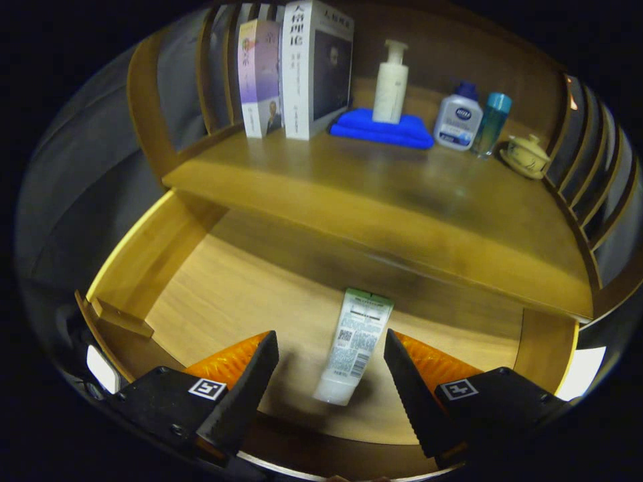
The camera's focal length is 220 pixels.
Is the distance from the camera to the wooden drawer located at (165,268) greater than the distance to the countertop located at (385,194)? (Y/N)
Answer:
Y
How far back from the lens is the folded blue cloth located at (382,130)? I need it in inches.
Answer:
9.4
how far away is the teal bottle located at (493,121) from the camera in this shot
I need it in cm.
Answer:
18.7
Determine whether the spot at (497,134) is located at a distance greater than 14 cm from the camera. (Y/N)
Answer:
Y
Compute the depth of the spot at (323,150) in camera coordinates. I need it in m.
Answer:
0.229
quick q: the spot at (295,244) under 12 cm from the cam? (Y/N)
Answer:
N
